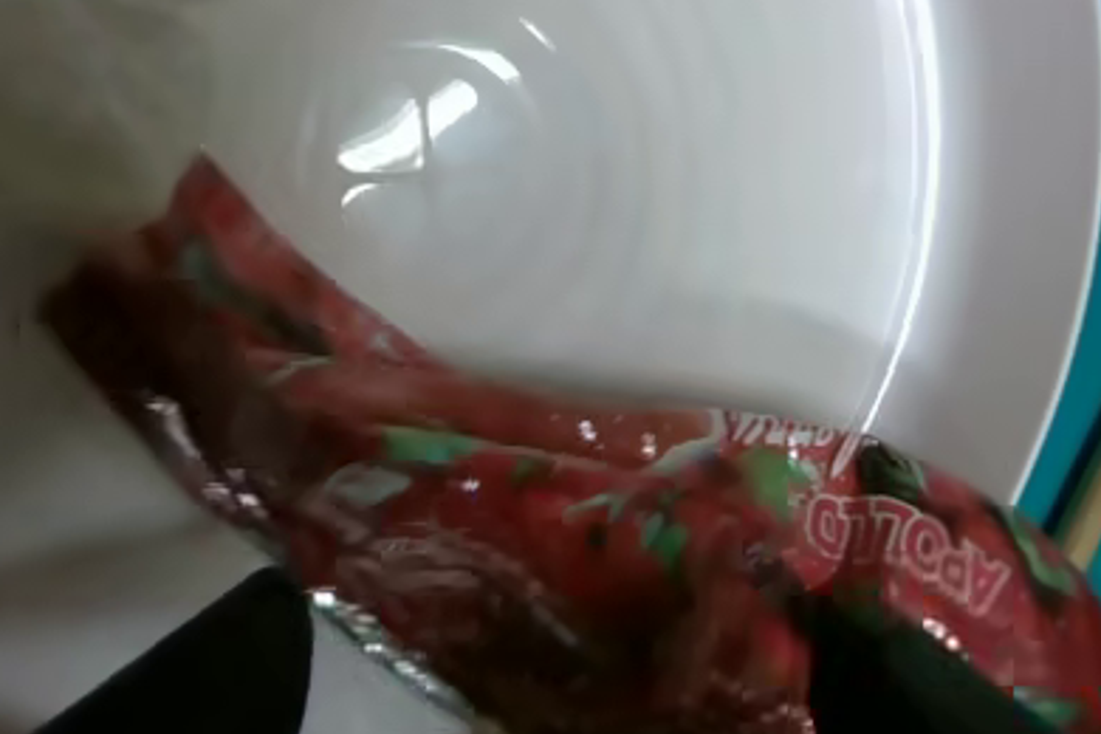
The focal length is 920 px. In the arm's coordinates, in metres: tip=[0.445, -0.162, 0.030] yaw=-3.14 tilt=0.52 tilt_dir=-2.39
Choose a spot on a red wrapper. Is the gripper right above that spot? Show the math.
Red wrapper: at (566, 540)
Where the gripper would land: (555, 617)
Offset right in the image ≈ 0.001 m
Offset up in the image ≈ 0.008 m
Image right, in the arm's axes = (cos(yaw), sin(yaw)) = (cos(-3.14), sin(-3.14)) = (-1.000, -0.002)
Image up, in the arm's axes = (-sin(yaw), cos(yaw)) = (0.002, -1.000)
Move = offset right · image right + offset up · image up = 0.001 · (-1.000, -0.002) + 0.008 · (0.002, -1.000) = (-0.001, -0.008) m
Goal = tip + move = (0.445, -0.162) + (-0.001, -0.008) = (0.444, -0.170) m
Length of the move = √((-0.001)² + (-0.008)²) = 0.008 m
Lined up (within 0.02 m)? 0.008 < 0.02, so yes
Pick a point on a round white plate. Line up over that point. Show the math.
Round white plate: at (659, 35)
Where the gripper would land: (555, 617)
Offset right in the image ≈ 0.025 m
Offset up in the image ≈ 0.065 m
Image right, in the arm's axes = (cos(yaw), sin(yaw)) = (cos(-3.14), sin(-3.14)) = (-1.000, -0.002)
Image up, in the arm's axes = (-sin(yaw), cos(yaw)) = (0.002, -1.000)
Move = offset right · image right + offset up · image up = 0.025 · (-1.000, -0.002) + 0.065 · (0.002, -1.000) = (-0.025, -0.065) m
Goal = tip + move = (0.445, -0.162) + (-0.025, -0.065) = (0.420, -0.227) m
Length of the move = √((-0.025)² + (-0.065)²) = 0.070 m
Lined up already (within 0.02 m)? 0.070 ≥ 0.02, so no
